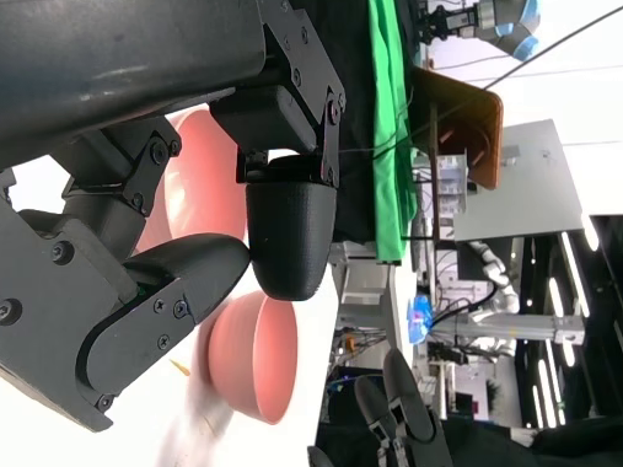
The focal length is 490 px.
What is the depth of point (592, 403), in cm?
346.7
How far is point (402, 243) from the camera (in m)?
1.178
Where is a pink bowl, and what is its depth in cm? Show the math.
Pixel: (239, 339)
Endpoints: (252, 293), (252, 417)
Span in the image = 417 - 293 = 124 px
Actual span ~ 10.8 cm
Distance from the camera = focal length * actual span / span in the image = 490 * 10.8 / 124 = 42.7 cm
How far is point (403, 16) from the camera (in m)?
1.201
